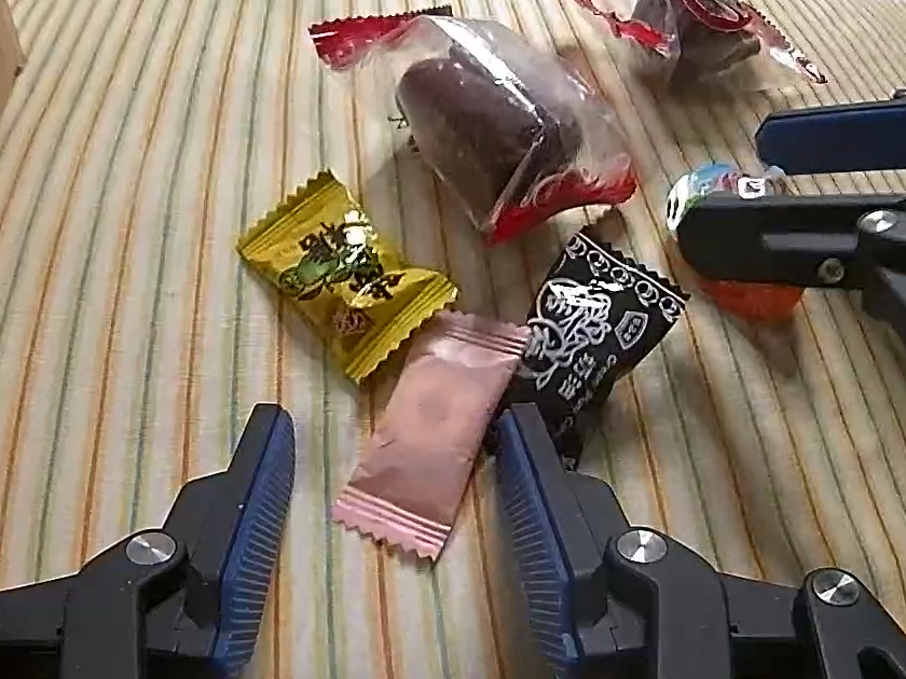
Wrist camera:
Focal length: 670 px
<question>Hey, how wide's the pink toast packet seen at column 406, row 486 (inches)?</question>
<answer>0.8 inches</answer>
